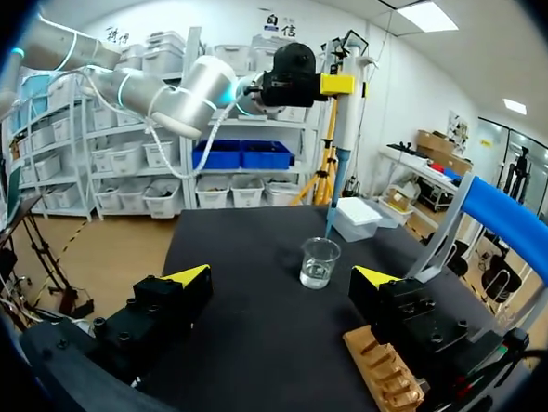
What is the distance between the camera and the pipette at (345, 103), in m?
It's roughly 0.200 m from the lens.
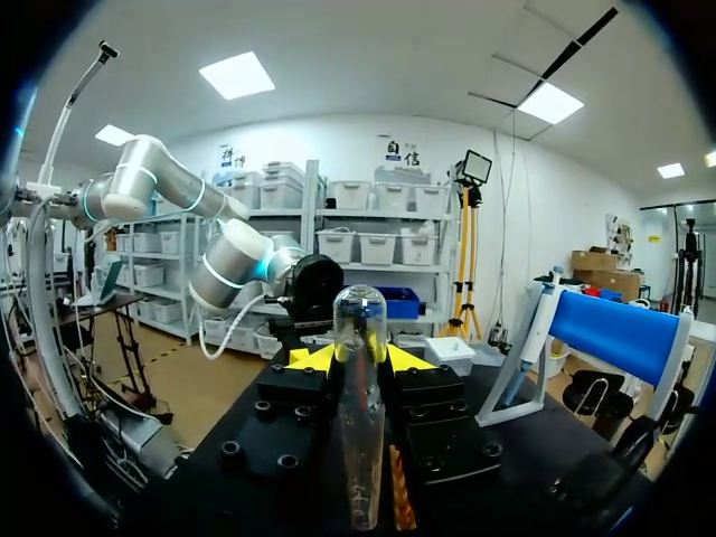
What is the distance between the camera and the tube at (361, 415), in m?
It's roughly 0.117 m from the lens.
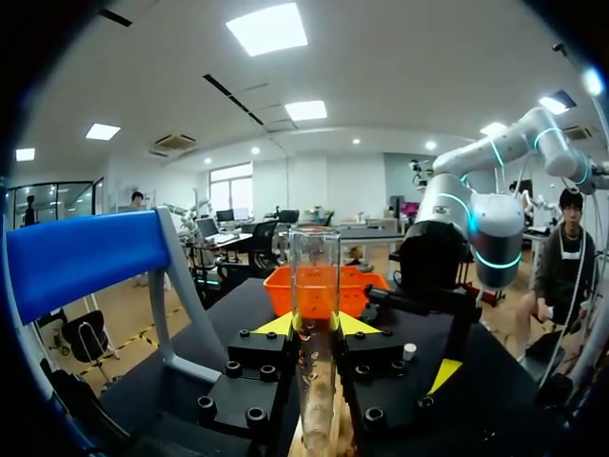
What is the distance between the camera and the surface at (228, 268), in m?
It's roughly 1.479 m from the lens.
